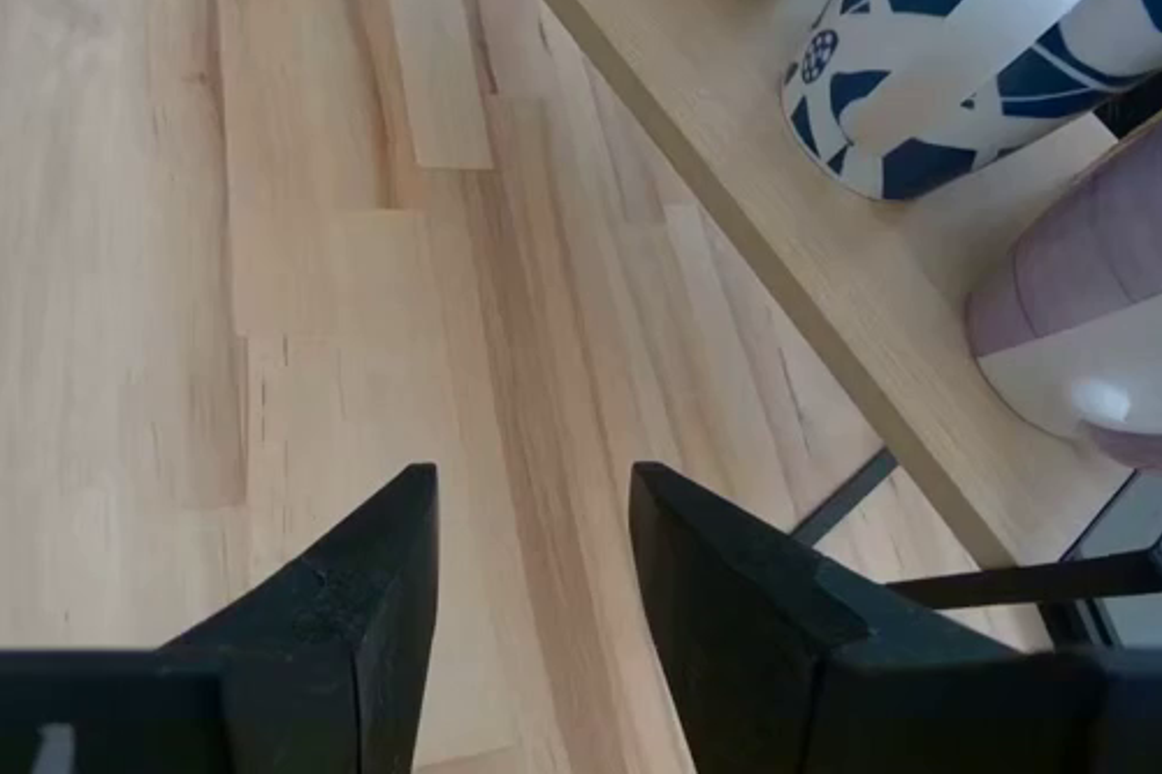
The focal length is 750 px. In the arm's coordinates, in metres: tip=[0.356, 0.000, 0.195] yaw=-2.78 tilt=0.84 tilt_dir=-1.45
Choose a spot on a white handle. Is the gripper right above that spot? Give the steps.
White handle: at (949, 70)
Going straight down, the gripper lands at: (359, 637)
Gap right in the image ≈ 0.113 m
Gap up in the image ≈ 0.117 m
Image right, in the arm's axes = (cos(yaw), sin(yaw)) = (cos(-2.78), sin(-2.78)) = (-0.935, -0.354)
Image up, in the arm's axes = (-sin(yaw), cos(yaw)) = (0.354, -0.935)
Move = gap right × image right + gap up × image up = 0.113 × (-0.935, -0.354) + 0.117 × (0.354, -0.935) = (-0.064, -0.149) m
New position = tip + move = (0.356, 0.000) + (-0.064, -0.149) = (0.292, -0.149) m
Distance to move = √((-0.064)² + (-0.149)²) = 0.162 m
Lined up (within 0.02 m)? 0.162 ≥ 0.02, so no
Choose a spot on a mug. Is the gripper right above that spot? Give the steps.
Mug: at (979, 35)
Going straight down, the gripper lands at: (359, 637)
Gap right in the image ≈ 0.103 m
Gap up in the image ≈ 0.109 m
Image right, in the arm's axes = (cos(yaw), sin(yaw)) = (cos(-2.78), sin(-2.78)) = (-0.935, -0.354)
Image up, in the arm's axes = (-sin(yaw), cos(yaw)) = (0.354, -0.935)
Move = gap right × image right + gap up × image up = 0.103 × (-0.935, -0.354) + 0.109 × (0.354, -0.935) = (-0.058, -0.138) m
New position = tip + move = (0.356, 0.000) + (-0.058, -0.138) = (0.298, -0.138) m
Distance to move = √((-0.058)² + (-0.138)²) = 0.150 m
Lined up (within 0.02 m)? 0.150 ≥ 0.02, so no
